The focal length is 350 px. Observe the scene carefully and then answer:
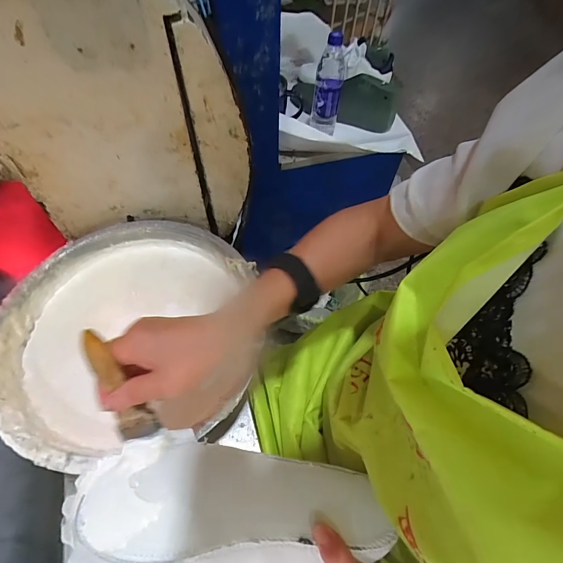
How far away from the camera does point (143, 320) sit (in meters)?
0.290

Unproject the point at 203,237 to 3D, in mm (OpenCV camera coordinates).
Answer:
(-116, -66, 516)

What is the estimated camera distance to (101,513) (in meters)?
0.282

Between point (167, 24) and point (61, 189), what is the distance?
0.253 meters

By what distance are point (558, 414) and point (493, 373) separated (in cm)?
3.6

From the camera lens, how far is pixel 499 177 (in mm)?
223

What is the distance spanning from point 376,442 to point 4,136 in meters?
0.507

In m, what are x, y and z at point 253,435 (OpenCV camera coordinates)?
(-0.037, 0.204, 0.458)

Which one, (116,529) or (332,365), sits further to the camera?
(332,365)

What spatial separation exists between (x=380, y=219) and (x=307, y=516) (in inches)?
11.54

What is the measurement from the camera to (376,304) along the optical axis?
51.9cm

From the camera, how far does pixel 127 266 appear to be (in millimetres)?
518

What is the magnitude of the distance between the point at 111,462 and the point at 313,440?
0.757 ft

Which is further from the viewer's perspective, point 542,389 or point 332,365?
point 332,365

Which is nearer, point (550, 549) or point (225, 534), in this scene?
point (550, 549)

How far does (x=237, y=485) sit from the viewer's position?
0.311 m

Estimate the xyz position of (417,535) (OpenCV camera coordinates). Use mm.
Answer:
(92, 173, 235)

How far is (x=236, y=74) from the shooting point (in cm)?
60.9

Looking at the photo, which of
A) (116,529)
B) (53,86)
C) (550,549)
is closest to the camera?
(550,549)

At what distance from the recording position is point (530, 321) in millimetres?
186

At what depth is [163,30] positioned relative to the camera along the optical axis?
1.160ft

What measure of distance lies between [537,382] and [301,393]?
0.320 metres

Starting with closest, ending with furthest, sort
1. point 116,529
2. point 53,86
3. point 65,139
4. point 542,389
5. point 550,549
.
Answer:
1. point 550,549
2. point 542,389
3. point 116,529
4. point 53,86
5. point 65,139
